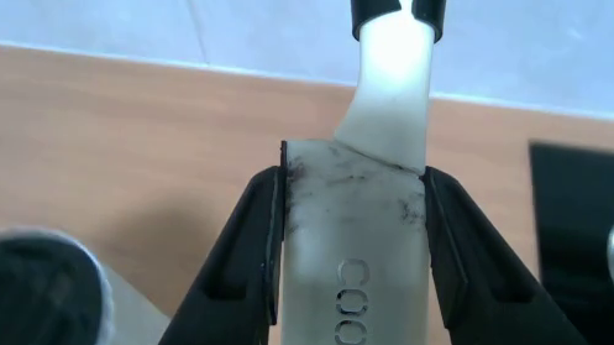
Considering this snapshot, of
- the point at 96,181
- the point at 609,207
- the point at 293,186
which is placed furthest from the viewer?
the point at 96,181

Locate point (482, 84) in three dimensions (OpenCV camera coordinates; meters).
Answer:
(0.243, -0.121, 0.549)

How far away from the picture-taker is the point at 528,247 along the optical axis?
0.444 m

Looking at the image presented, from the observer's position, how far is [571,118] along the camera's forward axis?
545 mm

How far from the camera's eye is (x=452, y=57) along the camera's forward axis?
1.747 ft

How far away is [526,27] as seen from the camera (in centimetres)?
47.8

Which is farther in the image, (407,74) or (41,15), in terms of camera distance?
(41,15)

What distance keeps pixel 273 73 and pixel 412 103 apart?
532 mm

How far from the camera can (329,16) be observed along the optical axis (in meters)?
0.539

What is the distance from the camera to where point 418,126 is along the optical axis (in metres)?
0.129

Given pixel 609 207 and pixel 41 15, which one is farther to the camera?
pixel 41 15

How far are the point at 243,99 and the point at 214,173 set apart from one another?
0.137m

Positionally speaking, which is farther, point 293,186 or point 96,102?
point 96,102

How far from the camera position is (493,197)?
49.4 centimetres

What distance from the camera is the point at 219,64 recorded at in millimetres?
656

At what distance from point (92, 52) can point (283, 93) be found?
35.9 cm

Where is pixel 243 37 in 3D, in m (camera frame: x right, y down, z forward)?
(-0.092, -0.198, 0.604)

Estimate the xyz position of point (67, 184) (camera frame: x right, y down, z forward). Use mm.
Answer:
(-339, 18, 580)

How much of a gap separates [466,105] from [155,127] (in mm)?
467

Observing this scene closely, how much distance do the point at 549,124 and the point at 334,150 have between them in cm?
53.4

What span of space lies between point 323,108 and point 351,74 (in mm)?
63

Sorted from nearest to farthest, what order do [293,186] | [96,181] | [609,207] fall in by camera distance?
[293,186]
[609,207]
[96,181]

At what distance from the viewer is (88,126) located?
66.0 cm
